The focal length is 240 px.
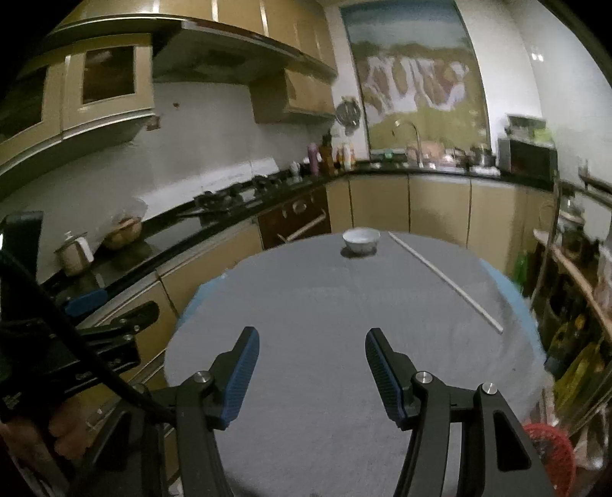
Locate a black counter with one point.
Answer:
[184, 226]

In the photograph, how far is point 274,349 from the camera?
428 mm

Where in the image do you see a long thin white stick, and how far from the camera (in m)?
(449,282), 0.514 m

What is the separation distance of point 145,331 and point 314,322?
1.560 feet

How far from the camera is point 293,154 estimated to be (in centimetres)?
190.3

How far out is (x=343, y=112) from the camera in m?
1.795

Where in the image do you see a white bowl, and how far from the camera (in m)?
(360, 240), 0.755 m

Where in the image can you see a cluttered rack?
(574,275)

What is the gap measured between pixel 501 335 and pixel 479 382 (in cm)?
13.1

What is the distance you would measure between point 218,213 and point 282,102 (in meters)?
1.041

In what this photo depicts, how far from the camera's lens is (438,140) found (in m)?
1.572

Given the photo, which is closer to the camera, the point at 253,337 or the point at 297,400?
the point at 253,337

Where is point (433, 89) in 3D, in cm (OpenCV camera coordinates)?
(105.5, -153.2, 135.4)

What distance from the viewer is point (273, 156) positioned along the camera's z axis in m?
1.699

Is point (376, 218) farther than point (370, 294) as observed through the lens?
Yes

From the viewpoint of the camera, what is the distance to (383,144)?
183.7cm

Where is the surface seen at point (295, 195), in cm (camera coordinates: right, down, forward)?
(-6.5, -34.2, 106.0)

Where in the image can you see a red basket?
(551, 447)

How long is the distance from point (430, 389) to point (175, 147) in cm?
140.2

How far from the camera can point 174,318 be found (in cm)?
61.3

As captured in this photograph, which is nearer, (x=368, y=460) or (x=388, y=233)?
(x=368, y=460)

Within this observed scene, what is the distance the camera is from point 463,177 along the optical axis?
117.2cm
